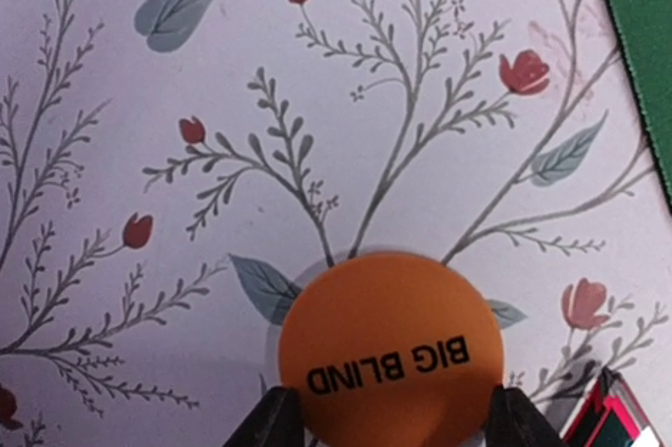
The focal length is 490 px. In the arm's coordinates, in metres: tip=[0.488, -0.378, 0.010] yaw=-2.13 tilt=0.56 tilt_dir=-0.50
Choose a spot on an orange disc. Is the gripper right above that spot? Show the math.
Orange disc: at (390, 354)
Spot straight below the gripper: (396, 408)
Offset right in the image ≈ -0.002 m
Offset up in the image ≈ 0.012 m
Image right, in the arm's axes = (cos(yaw), sin(yaw)) = (cos(-2.13), sin(-2.13)) = (-0.531, -0.848)
Image up, in the arm's axes = (-sin(yaw), cos(yaw)) = (0.848, -0.531)
Move = offset right × image right + offset up × image up = -0.002 × (-0.531, -0.848) + 0.012 × (0.848, -0.531) = (0.011, -0.005) m
Goal = tip + move = (0.488, -0.378) + (0.011, -0.005) = (0.499, -0.383) m
Length of the move = √(0.011² + (-0.005)²) = 0.012 m
Lined up (within 0.02 m)? 0.012 < 0.02, so yes
